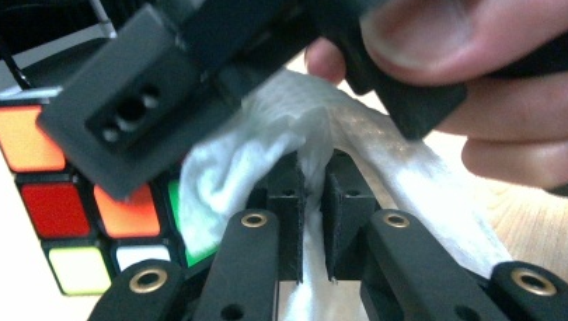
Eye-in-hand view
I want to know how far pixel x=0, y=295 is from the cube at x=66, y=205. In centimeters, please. 20.8 cm
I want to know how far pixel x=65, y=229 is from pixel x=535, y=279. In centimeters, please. 10.2 cm
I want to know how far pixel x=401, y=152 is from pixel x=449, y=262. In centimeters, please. 4.5 cm
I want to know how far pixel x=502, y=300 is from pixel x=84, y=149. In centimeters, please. 8.6 cm
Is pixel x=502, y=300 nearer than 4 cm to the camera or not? no
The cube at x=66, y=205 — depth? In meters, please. 0.062 m
